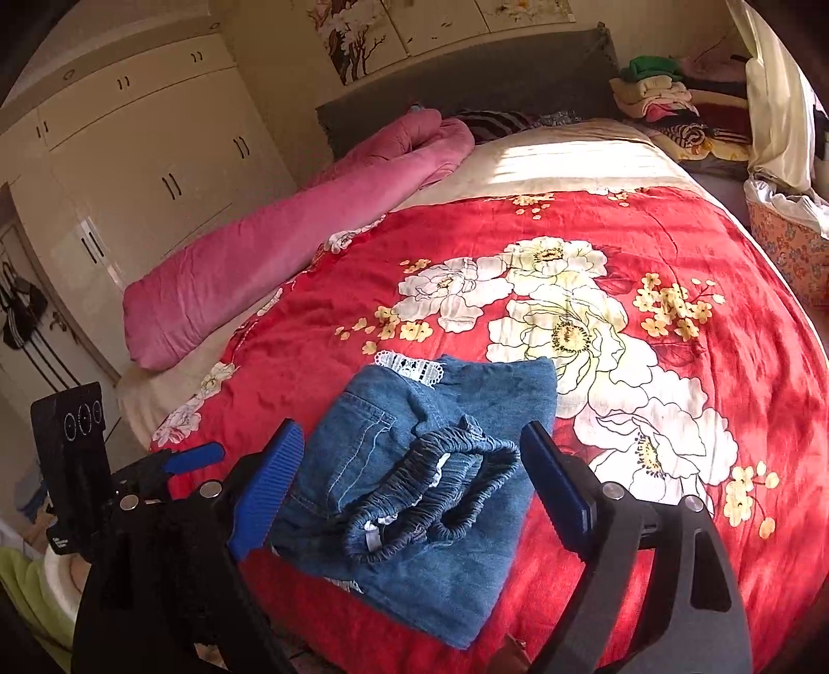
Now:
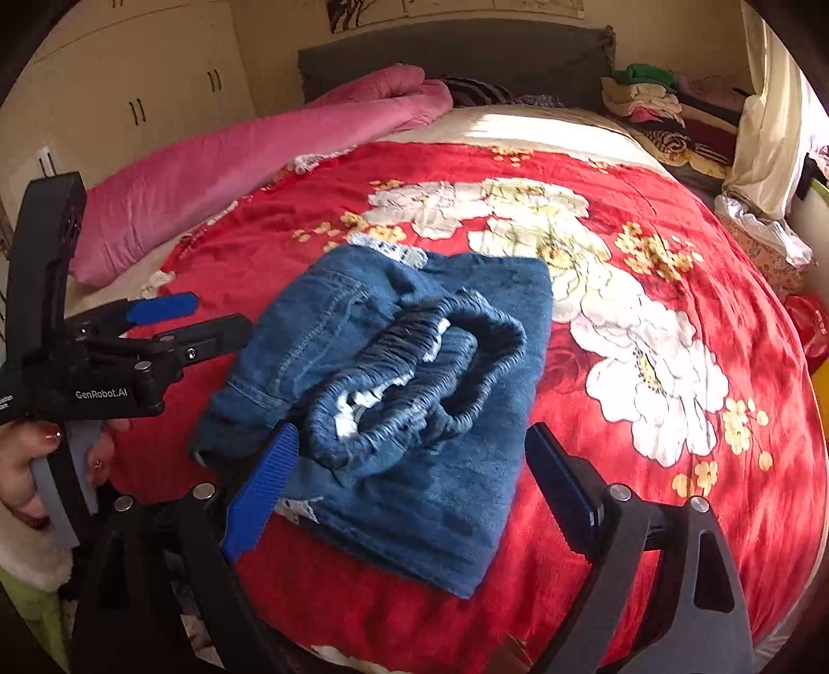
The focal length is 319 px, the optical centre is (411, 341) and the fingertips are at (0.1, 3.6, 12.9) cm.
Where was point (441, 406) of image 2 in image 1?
[441, 523]
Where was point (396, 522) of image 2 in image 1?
[416, 595]
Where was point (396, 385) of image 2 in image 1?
[409, 507]
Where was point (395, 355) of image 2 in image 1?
[405, 489]
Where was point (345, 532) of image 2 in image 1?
[381, 600]
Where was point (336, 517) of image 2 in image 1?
[375, 590]
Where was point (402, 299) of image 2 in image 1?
[416, 429]
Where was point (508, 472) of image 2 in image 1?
[501, 562]
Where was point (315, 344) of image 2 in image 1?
[351, 471]
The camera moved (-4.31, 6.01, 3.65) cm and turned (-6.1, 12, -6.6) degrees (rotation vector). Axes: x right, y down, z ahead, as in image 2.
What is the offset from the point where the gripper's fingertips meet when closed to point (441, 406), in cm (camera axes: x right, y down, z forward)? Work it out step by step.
Same point in image 1: (441, 523)
Lens distortion: large, but it mostly cancels out here
With the camera's turn undone = (441, 523) rotated by (6.1, -12, 6.6) degrees = (356, 480)
Shift in x = 356 - 441 = -85 px
Pixels from centre = 356 - 411 = -55 px
Depth = (focal length × move right - pixels from centre × move ahead) / shift = (319 × (-4.31) - (-55) × 3.65) / (-85) = (-1374.89 - (-200.75)) / (-85) = -1174.14 / (-85) = 13.8 cm
Right of the camera = (x - centre x) × depth / focal length = (441 - 411) × 13.8 / 319 = 1.3 cm
Down from the camera = (y - centre y) × depth / focal length = (406 - 341) × 13.8 / 319 = 2.8 cm
Offset = (right, down, depth) - fingertips = (1.3, 2.8, 13.8) - (0.1, 3.6, 12.9) = (1.2, -0.8, 0.9) cm
If I closed now, would that point be between the fingertips? maybe
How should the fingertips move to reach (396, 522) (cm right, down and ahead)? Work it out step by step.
Same point in image 1: (416, 595)
Lens distortion: large, but it mostly cancels out here
With the camera's turn undone = (416, 595) rotated by (6.1, -12, 6.6) degrees = (324, 545)
Shift in x = 324 - 396 = -72 px
Pixels from centre = 324 - 411 = -87 px
Depth = (focal length × move right - pixels from centre × move ahead) / shift = (319 × (-4.31) - (-87) × 3.65) / (-72) = (-1374.89 - (-317.55)) / (-72) = -1057.34 / (-72) = 14.7 cm
Right of the camera ≈ -0.8 cm
Down from the camera ≈ 9.5 cm
Offset = (right, down, depth) - fingertips = (-0.8, 9.5, 14.7) - (0.1, 3.6, 12.9) = (-0.9, 5.9, 1.8) cm
If I closed now, would that point be between the fingertips? no
